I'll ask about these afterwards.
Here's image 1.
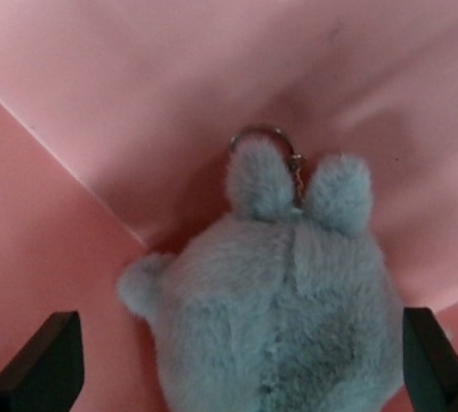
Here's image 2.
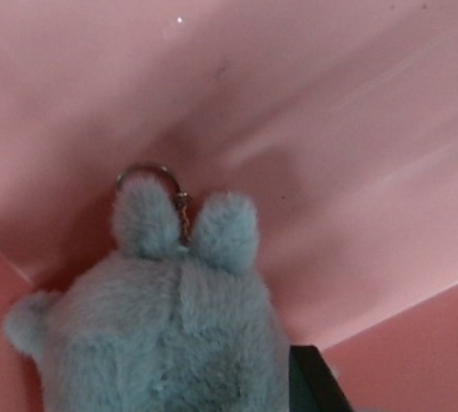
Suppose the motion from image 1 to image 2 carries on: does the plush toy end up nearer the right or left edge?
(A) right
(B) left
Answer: B
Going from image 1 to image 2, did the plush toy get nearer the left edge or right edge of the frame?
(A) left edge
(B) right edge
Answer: A
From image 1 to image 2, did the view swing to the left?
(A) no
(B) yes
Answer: A
